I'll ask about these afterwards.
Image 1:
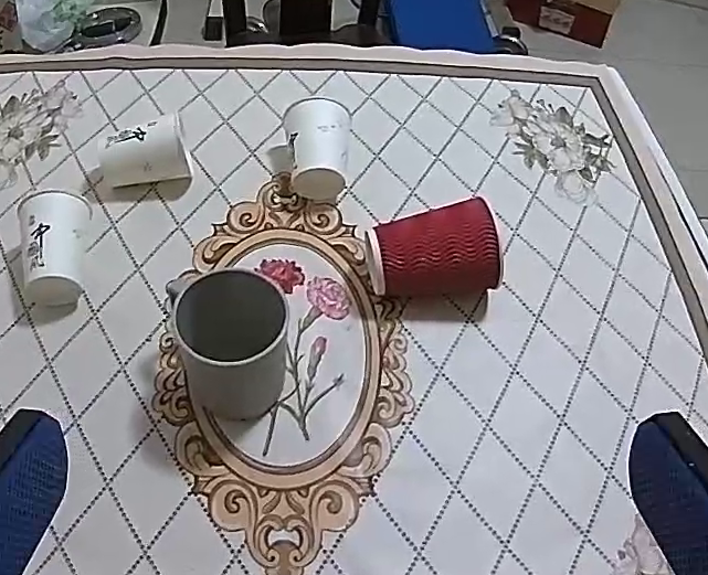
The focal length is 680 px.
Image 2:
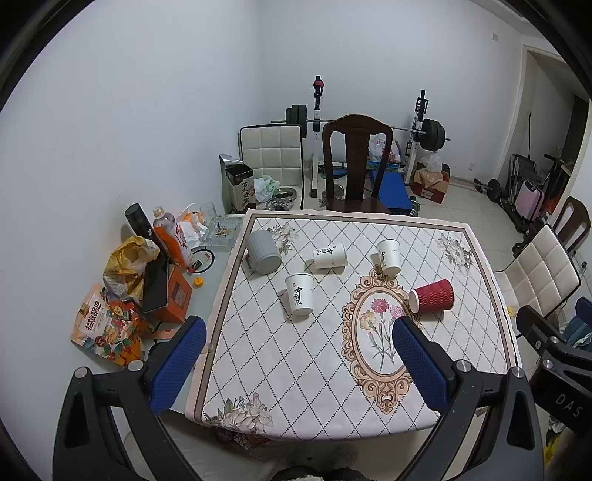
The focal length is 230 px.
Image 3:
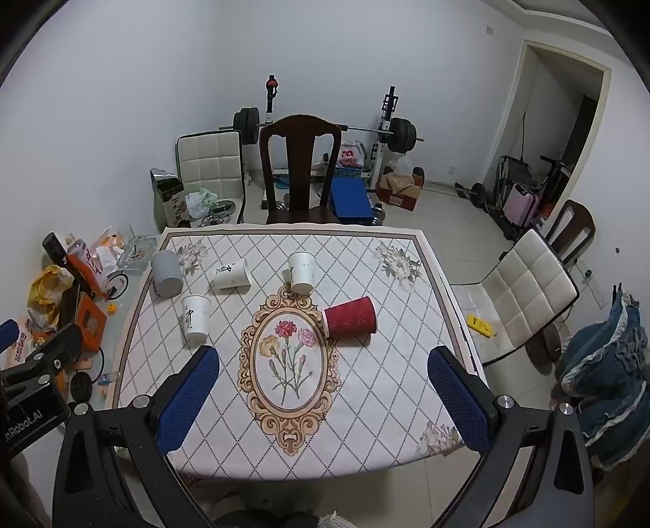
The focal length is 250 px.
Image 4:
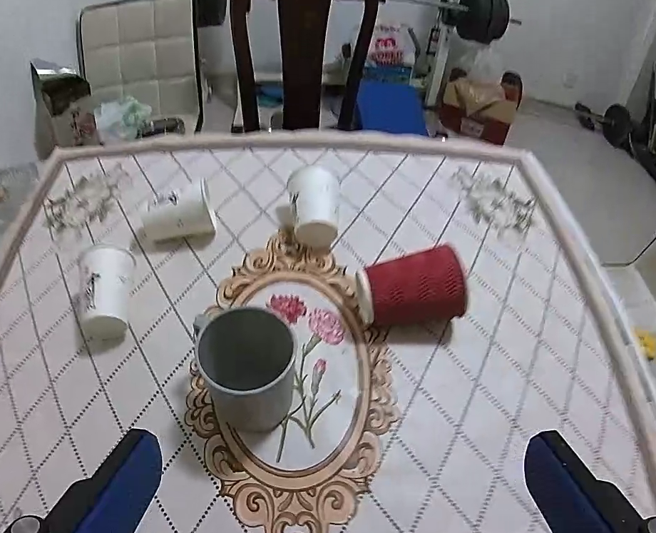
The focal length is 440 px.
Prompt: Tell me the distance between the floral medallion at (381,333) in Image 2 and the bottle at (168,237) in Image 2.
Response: approx. 61.8 cm

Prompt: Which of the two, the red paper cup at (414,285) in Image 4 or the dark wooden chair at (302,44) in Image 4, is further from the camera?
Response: the dark wooden chair

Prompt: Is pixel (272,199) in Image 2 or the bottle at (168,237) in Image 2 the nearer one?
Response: the bottle at (168,237) in Image 2

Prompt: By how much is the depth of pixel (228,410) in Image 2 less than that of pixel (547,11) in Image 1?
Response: 180.2 cm

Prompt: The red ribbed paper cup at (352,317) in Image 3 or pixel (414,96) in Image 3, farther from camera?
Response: pixel (414,96) in Image 3

